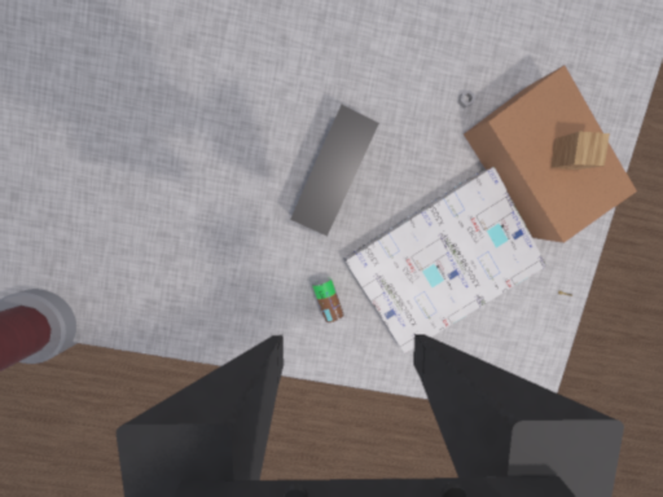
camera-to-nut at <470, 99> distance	14 inches.
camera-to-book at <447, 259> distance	15 inches.
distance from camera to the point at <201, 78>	14 inches.
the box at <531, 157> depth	13 inches.
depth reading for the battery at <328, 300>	15 inches.
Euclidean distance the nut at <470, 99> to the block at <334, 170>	8 inches.
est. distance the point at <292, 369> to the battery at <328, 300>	5 inches.
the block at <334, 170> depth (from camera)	13 inches.
